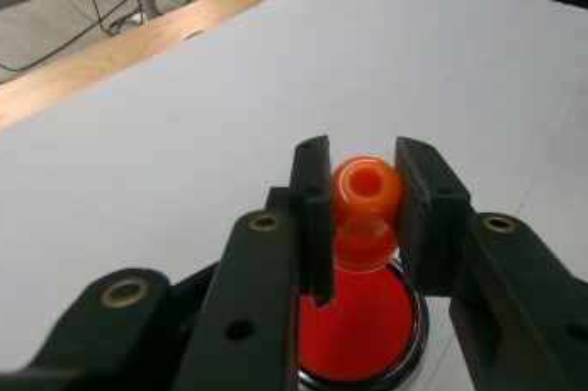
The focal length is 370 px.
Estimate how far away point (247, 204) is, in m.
0.203
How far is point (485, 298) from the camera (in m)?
0.072
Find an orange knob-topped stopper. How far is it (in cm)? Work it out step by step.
Pixel: (364, 181)
Edge pixels: (367, 157), (367, 271)
Span in pixels = 271 - 157 = 114 px
Actual span: about 3.2 cm
Depth = focal length * actual span / span in pixels = 370 * 3.2 / 114 = 10.4 cm
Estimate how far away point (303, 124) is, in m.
0.246
